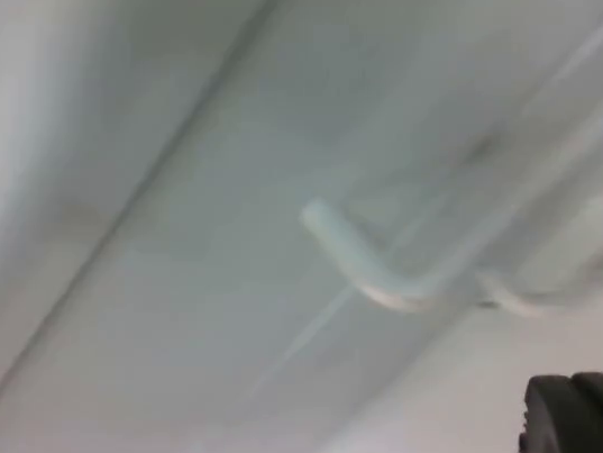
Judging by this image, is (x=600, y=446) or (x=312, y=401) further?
(x=312, y=401)

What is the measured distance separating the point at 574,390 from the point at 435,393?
144 millimetres

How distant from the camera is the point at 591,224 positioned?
22.2 centimetres

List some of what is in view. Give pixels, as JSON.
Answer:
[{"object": "curved white handle", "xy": [384, 278]}]

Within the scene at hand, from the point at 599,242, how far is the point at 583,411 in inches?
5.23

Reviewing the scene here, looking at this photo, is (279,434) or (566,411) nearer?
(566,411)

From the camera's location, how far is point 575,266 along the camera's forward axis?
8.83 inches

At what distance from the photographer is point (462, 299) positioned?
246 mm

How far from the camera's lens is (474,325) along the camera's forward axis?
0.24 m

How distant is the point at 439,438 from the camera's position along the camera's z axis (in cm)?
24.6

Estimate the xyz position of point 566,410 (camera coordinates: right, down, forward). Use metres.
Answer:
(0.039, 0.027, 0.102)

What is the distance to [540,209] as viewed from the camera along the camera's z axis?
228mm

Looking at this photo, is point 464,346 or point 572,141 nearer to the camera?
point 572,141

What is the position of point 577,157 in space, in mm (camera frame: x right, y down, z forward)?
(81, -20, 204)

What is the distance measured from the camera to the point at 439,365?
0.815ft

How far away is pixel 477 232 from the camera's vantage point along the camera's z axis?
20.9 cm

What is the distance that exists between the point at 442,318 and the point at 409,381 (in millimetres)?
27

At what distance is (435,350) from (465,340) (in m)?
0.01
